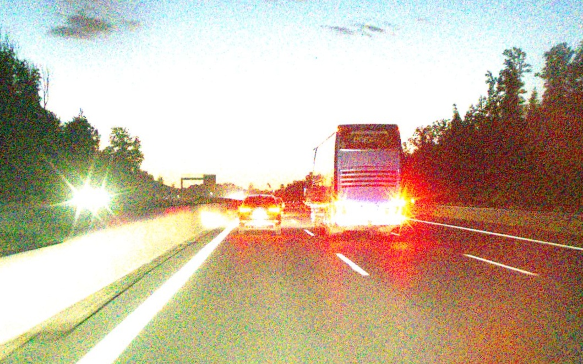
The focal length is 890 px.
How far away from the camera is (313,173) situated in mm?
43973

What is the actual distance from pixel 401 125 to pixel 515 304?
737 inches

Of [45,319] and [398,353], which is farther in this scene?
[45,319]

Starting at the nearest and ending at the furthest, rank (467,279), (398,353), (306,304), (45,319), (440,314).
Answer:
1. (398,353)
2. (45,319)
3. (440,314)
4. (306,304)
5. (467,279)

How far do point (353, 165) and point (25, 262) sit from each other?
21115mm

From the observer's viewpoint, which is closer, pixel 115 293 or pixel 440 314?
pixel 440 314

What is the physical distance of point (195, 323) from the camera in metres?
10.8

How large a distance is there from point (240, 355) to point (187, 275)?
28.9ft

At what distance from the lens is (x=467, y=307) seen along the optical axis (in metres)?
12.6

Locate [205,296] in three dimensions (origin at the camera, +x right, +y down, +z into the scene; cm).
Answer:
(-133, 168, 1368)

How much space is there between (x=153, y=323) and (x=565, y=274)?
32.7ft

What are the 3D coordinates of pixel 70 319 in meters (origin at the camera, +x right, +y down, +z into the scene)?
(-2.84, 1.69, 11.34)

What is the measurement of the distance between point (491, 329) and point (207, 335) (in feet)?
10.9

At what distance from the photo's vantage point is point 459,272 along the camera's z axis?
18.3 m

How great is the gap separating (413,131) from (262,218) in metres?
6.98

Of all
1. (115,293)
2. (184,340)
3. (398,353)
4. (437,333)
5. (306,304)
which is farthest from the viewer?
(115,293)

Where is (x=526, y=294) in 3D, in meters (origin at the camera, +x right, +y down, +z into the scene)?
(3.75, 1.72, 14.29)

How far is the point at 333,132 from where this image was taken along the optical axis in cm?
3347

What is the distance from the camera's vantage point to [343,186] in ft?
102

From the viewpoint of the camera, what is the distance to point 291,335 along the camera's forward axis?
9874mm

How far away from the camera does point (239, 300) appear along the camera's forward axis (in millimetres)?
13404

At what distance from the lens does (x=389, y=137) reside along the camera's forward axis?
31.3 meters

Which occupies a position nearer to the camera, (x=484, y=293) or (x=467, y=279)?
(x=484, y=293)
